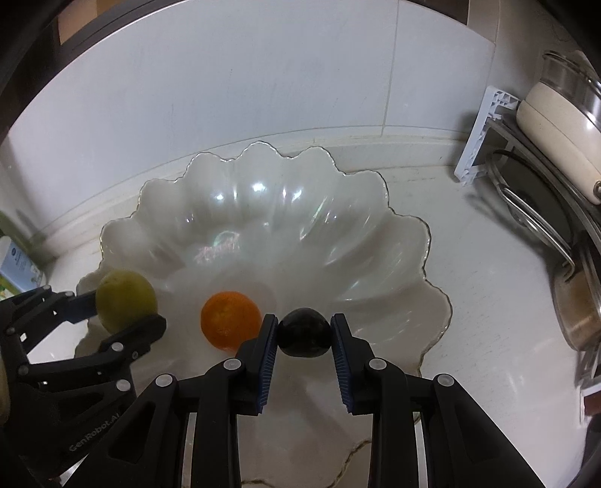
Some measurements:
> Relative to the point at [411, 285], how far back does the point at [129, 181] sit?
(A) 5 centimetres (B) 8 centimetres (C) 4 centimetres
(B)
> Depth to the point at [191, 190], please.
(A) 10 centimetres (B) 5 centimetres (C) 44 centimetres (D) 21 centimetres
(D)
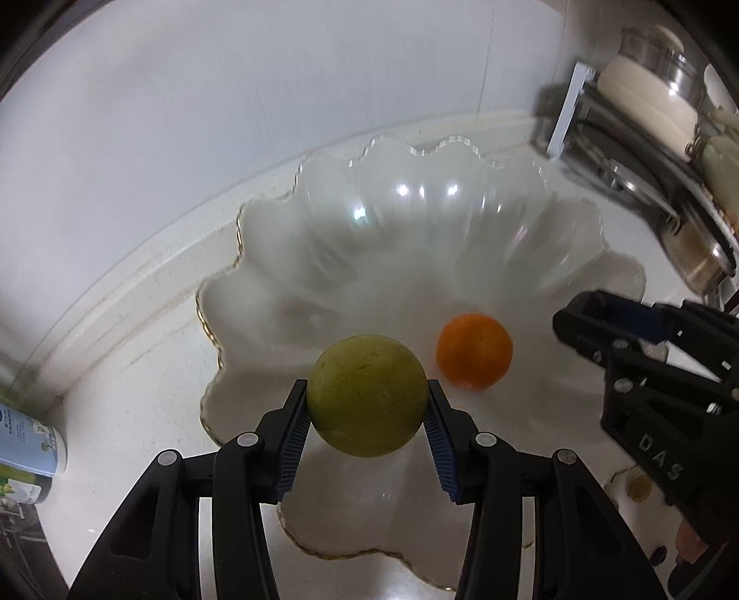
> Relative to the point at [290, 471], how far back does the point at [486, 321] sit?
(A) 4 centimetres (B) 16 centimetres (C) 8 centimetres (D) 34 centimetres
(C)
> Depth to the point at [198, 99], please.
(A) 6 centimetres (B) 12 centimetres (C) 3 centimetres (D) 1 centimetre
(B)
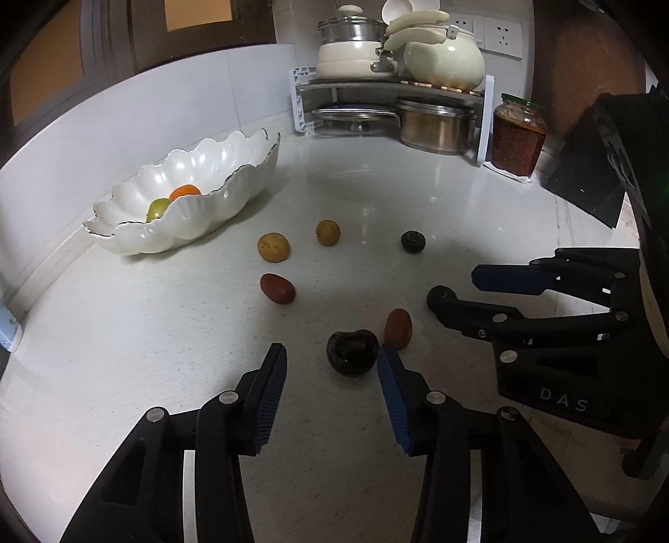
> Relative to the point at [531, 398], how far back does the point at [538, 226] sit?
(A) 18 centimetres (B) 9 centimetres
(A)
> Depth to the point at [251, 266], please.
(A) 34 centimetres (B) 22 centimetres
(B)
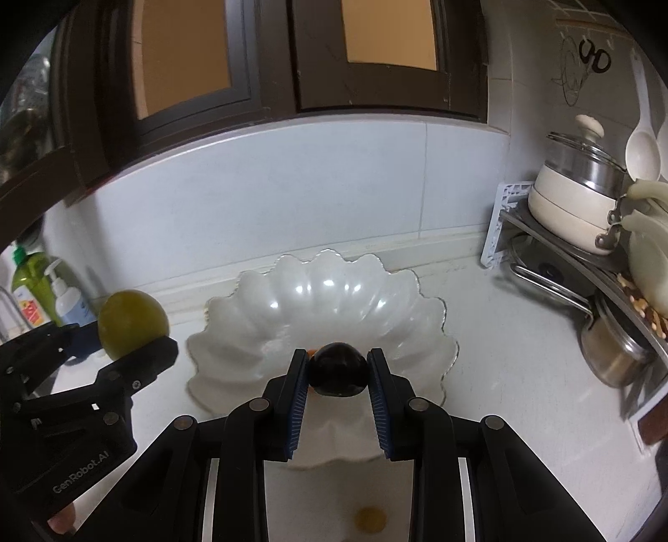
> Relative to the point at [520, 456], how far back does the point at [279, 122] sit?
(A) 26 centimetres (B) 14 centimetres
(A)
> Depth to the point at [315, 186], please.
(A) 6 centimetres (B) 33 centimetres (C) 18 centimetres (D) 10 centimetres
(B)
